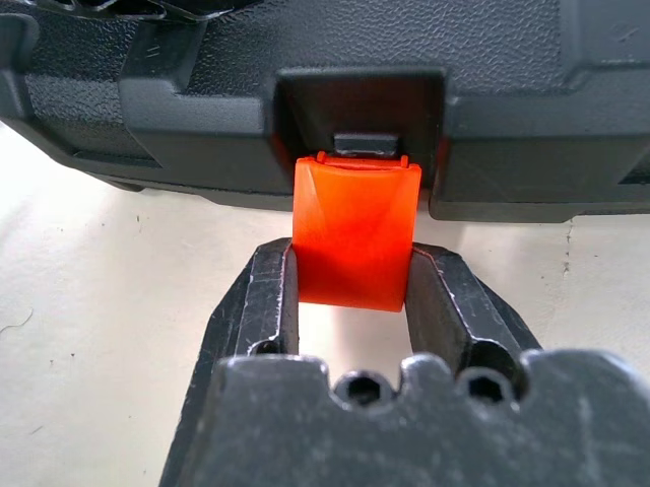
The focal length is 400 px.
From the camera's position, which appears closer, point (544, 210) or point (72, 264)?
point (544, 210)

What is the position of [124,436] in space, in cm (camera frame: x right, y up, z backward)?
(-6.4, -6.3, -12.8)

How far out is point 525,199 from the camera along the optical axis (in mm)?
99

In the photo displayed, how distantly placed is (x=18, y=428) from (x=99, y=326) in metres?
0.044

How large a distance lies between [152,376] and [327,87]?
108mm

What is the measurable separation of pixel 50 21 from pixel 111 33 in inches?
0.79

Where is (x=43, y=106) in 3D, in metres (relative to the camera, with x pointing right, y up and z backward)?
(-0.071, 0.035, -0.101)

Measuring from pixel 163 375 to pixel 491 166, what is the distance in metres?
0.117

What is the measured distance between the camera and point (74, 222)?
160 mm

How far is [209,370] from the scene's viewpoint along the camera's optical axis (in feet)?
0.205

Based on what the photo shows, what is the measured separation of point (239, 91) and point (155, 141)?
0.026 m

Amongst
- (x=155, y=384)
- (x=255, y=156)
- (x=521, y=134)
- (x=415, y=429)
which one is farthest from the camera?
(x=155, y=384)

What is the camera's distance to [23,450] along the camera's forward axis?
0.443 ft

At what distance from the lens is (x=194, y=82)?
8.5 centimetres

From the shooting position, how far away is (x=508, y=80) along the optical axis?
0.070m

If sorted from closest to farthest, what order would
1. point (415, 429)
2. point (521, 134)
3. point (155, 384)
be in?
point (415, 429)
point (521, 134)
point (155, 384)

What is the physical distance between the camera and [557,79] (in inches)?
2.69

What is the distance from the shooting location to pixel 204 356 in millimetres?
63

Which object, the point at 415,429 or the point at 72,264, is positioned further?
the point at 72,264

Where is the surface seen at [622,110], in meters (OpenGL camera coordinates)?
(0.052, 0.023, -0.068)

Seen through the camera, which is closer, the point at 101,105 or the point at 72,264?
the point at 101,105

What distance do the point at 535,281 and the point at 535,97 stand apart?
62 mm

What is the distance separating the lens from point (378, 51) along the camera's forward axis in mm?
76
